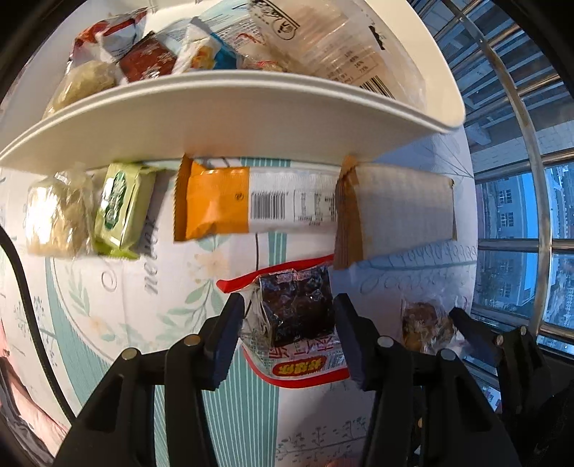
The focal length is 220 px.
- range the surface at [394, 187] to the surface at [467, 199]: 158 mm
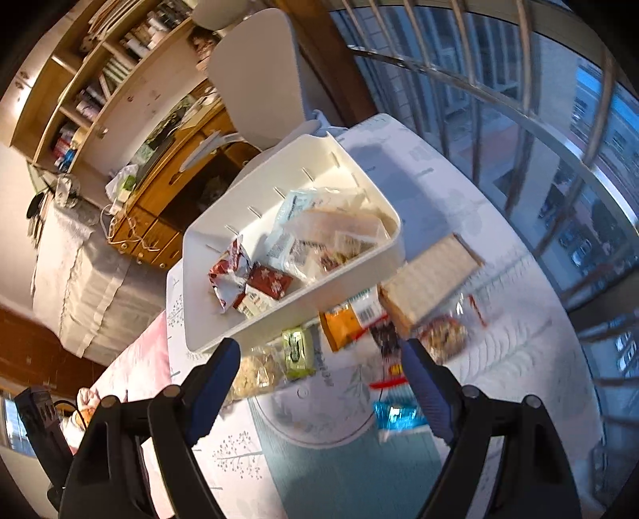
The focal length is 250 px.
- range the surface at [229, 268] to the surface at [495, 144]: 1393 mm
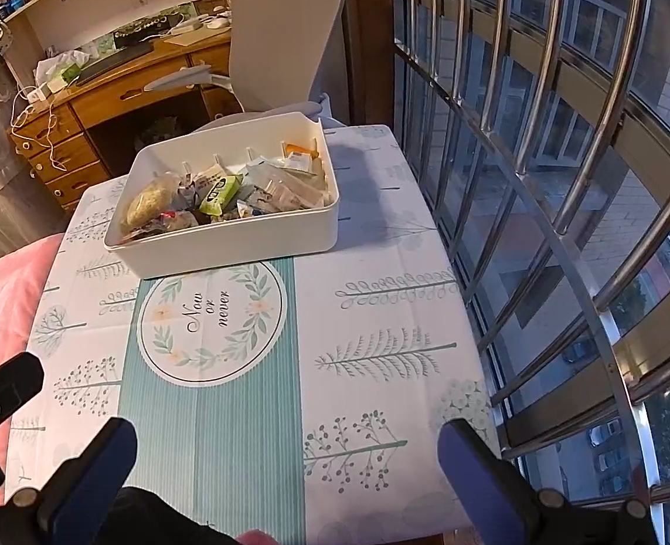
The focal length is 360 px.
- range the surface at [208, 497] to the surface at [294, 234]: 320 mm
